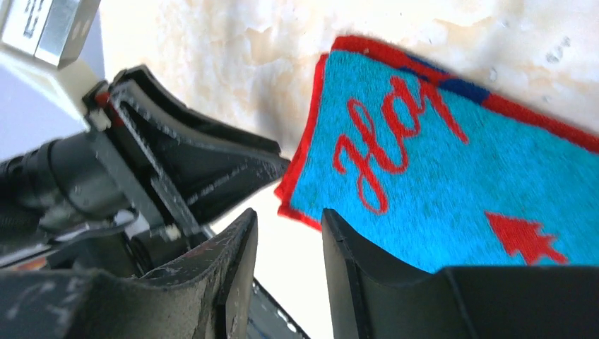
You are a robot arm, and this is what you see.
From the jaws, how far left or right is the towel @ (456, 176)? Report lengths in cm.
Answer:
8.7 centimetres to the right, approximately.
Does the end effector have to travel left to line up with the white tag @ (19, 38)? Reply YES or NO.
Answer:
YES
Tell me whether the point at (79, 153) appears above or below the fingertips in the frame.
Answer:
In the frame, the point at (79, 153) is above the fingertips.
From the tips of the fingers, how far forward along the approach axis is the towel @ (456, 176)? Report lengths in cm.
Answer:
About 2.1 centimetres, forward only.
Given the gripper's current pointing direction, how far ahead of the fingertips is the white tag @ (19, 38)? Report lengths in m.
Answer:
0.063 metres more.
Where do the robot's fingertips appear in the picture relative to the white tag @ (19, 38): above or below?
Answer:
In the picture, the robot's fingertips are below the white tag @ (19, 38).
